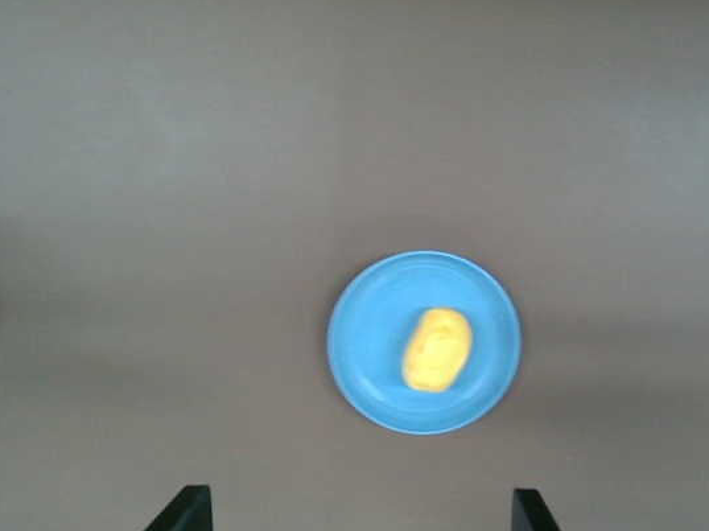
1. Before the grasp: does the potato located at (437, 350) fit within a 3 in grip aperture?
Yes.
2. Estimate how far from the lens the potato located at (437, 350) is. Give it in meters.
The potato located at (437, 350) sits about 0.506 m away.
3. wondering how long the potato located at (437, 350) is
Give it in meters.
Roughly 0.089 m at its longest.
